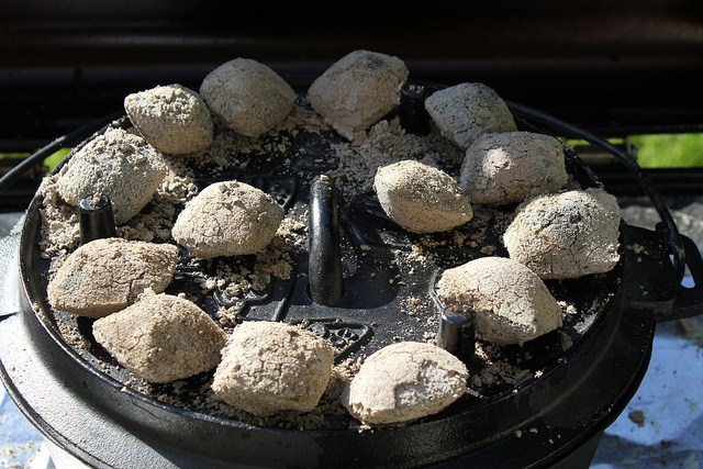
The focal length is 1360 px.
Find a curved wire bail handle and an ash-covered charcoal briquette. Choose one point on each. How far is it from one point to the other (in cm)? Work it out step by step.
Curved wire bail handle: at (626, 160), depth ~ 67.8 cm
Ash-covered charcoal briquette: at (162, 338), depth ~ 49.6 cm
Gap in the image plane ~ 21.9 cm
Depth gap = 67.8 - 49.6 = 18.2 cm
Total distance = sqrt(gap in the image plane**2 + depth gap**2) = sqrt(21.9**2 + 18.2**2) = 28.5 cm
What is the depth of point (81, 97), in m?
0.810
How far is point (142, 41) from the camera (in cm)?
81.2
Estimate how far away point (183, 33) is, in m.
0.812
